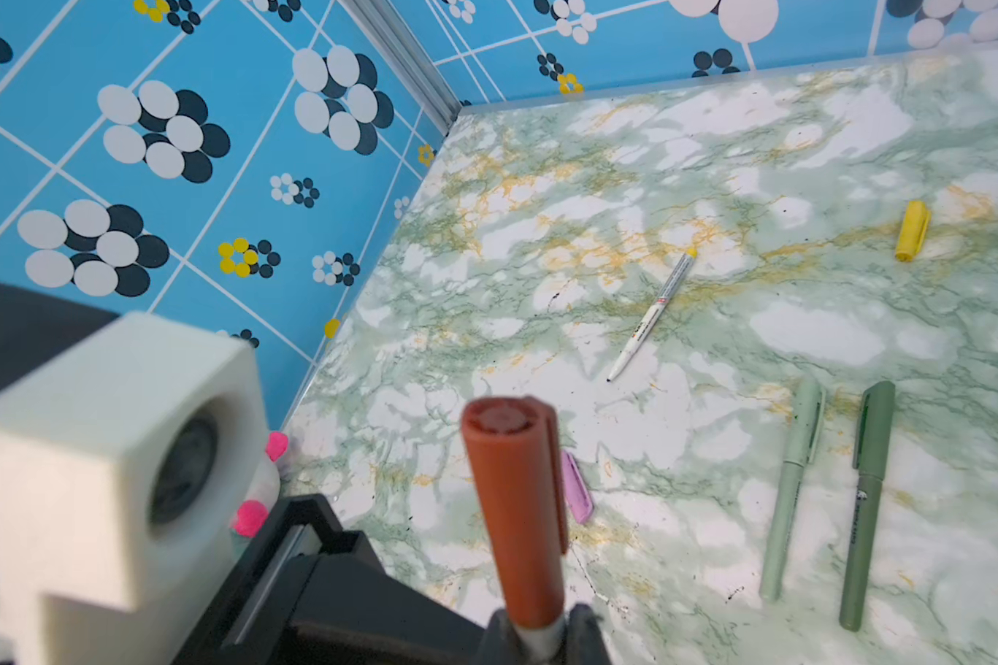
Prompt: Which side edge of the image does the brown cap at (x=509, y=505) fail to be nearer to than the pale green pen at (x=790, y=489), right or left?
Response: right

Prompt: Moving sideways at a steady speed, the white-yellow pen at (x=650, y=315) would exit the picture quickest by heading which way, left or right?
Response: right

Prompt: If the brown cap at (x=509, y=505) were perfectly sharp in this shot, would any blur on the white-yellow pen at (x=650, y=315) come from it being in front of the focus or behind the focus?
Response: behind the focus

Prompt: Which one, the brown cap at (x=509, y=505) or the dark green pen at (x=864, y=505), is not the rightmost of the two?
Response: the brown cap

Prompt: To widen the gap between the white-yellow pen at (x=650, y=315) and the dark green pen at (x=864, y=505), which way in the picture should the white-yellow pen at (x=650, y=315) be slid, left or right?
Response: left

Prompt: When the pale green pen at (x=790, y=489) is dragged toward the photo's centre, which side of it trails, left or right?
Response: right

